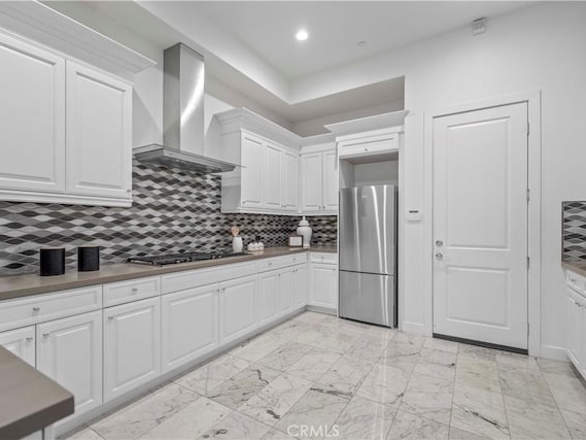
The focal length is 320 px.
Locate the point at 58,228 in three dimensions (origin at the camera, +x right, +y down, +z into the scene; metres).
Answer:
(-1.71, 0.06, 2.24)

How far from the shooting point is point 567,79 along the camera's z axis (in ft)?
9.63

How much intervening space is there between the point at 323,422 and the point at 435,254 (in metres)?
2.20

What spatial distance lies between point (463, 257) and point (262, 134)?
267cm

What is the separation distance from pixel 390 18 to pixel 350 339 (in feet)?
10.9

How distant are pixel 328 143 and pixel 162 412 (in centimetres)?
368

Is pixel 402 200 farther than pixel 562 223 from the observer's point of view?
Yes

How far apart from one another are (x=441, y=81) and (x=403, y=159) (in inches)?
34.7

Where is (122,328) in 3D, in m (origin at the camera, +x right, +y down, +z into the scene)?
(-1.13, 0.71, 2.04)

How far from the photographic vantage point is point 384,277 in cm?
374

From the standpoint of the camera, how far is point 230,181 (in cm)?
367

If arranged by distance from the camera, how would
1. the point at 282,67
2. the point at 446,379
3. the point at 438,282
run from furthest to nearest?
the point at 282,67, the point at 438,282, the point at 446,379

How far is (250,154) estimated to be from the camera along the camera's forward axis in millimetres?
3757

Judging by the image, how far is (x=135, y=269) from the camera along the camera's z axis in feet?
7.38

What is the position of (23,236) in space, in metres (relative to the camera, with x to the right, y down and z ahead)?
(-1.83, 0.11, 2.07)

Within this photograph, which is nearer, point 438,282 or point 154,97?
point 154,97

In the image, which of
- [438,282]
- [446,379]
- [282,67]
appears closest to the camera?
[446,379]

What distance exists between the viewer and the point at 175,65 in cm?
294

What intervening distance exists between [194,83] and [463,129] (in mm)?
2770

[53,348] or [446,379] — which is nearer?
[53,348]

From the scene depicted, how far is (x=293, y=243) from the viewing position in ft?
14.9

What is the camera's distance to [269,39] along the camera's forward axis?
3.49 m

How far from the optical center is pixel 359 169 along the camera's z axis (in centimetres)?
457
